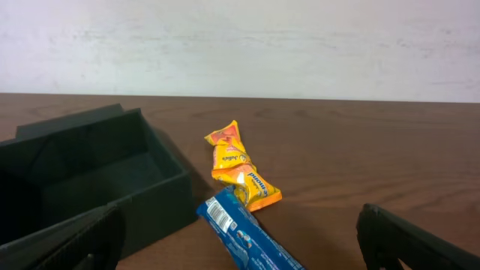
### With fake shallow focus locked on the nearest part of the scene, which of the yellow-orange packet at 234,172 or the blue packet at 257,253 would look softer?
The yellow-orange packet

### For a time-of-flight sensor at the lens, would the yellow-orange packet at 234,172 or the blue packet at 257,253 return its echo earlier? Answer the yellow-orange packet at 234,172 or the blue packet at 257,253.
The blue packet

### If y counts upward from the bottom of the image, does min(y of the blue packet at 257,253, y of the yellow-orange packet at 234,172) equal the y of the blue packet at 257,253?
Yes

